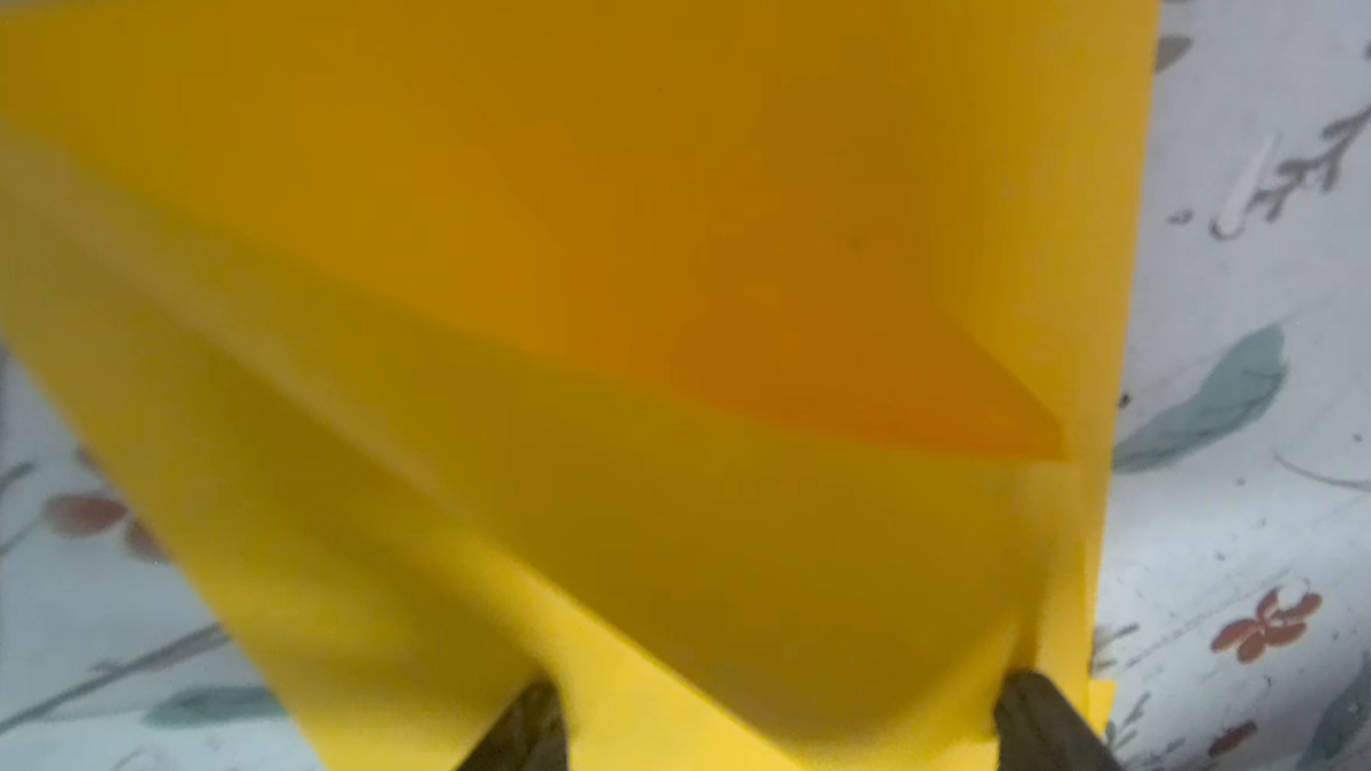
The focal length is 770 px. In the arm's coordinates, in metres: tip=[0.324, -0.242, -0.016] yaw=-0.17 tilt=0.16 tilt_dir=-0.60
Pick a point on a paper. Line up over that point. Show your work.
Paper: pixel (644, 193)
Going straight down, the gripper lands at: (778, 695)
Offset right in the image ≈ -0.011 m
Offset up in the image ≈ 0.064 m
Image right, in the arm's axes = (cos(yaw), sin(yaw)) = (cos(-0.17), sin(-0.17)) = (0.986, -0.169)
Image up, in the arm's axes = (-sin(yaw), cos(yaw)) = (0.169, 0.986)
Move = offset right * image right + offset up * image up = -0.011 * (0.986, -0.169) + 0.064 * (0.169, 0.986) = (0.000, 0.065) m
Goal = tip + move = (0.324, -0.242) + (0.000, 0.065) = (0.324, -0.177) m
Distance to move = sqrt(0.000^2 + 0.065^2) = 0.065 m
Lined up before moving (within 0.02 m)? 0.065 >= 0.02, so no
